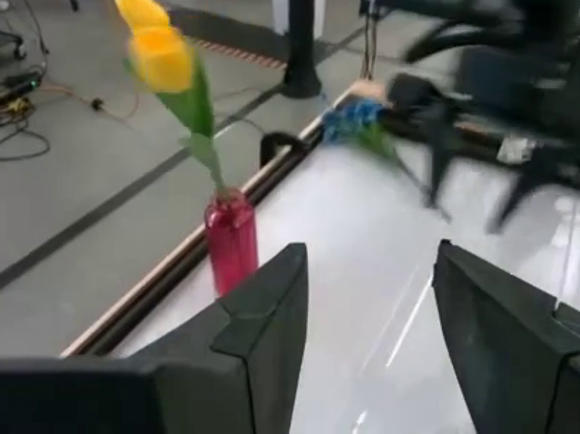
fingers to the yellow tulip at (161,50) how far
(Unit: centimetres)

Around 23.6 cm to the yellow tulip at (161,50).

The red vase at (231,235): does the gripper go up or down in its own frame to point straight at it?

In the gripper's own frame, pointing straight at the red vase at (231,235) requires the gripper to move down.

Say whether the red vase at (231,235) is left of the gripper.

Yes

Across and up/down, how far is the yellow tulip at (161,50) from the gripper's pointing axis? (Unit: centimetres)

Go 11.7 cm to the left and 3.5 cm up.

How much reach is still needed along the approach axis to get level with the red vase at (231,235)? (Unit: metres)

I'd say 0.328 m.

